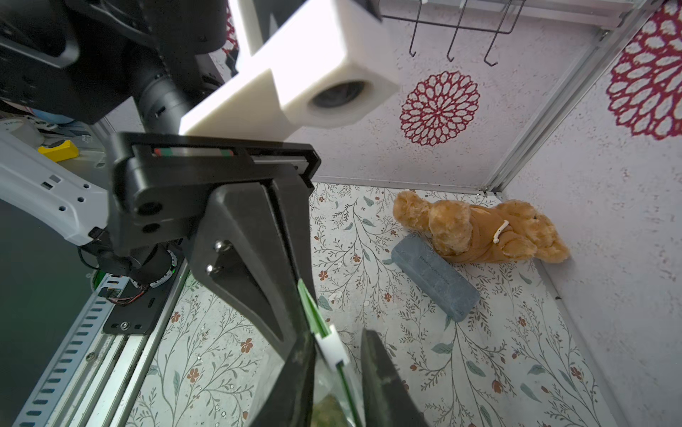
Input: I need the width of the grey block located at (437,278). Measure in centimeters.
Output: 7.2
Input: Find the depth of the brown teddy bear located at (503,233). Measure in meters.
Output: 0.426
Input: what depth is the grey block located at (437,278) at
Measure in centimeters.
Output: 44.2
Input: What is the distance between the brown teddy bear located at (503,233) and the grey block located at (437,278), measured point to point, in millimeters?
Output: 137
